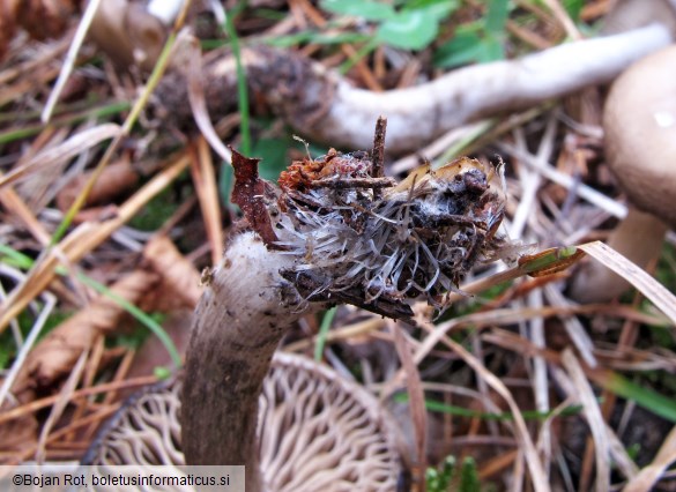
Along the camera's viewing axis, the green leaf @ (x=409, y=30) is 0.225m out.
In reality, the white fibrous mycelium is 0.018m wide.
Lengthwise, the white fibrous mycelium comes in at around 0.028m.
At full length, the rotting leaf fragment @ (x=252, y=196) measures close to 0.014m.
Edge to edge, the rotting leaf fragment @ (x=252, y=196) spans 0.006m.
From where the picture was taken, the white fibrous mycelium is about 0.128m away.
